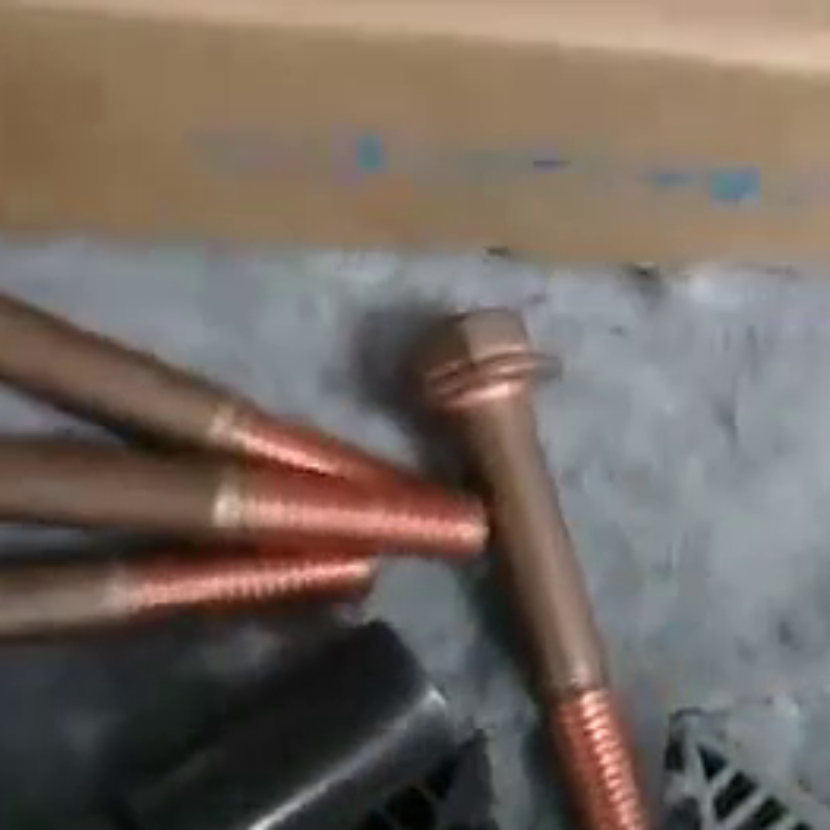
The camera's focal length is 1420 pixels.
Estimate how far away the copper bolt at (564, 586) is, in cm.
17.2
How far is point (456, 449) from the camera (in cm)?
18.1
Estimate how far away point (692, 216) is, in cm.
17.6
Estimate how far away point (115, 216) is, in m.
0.170
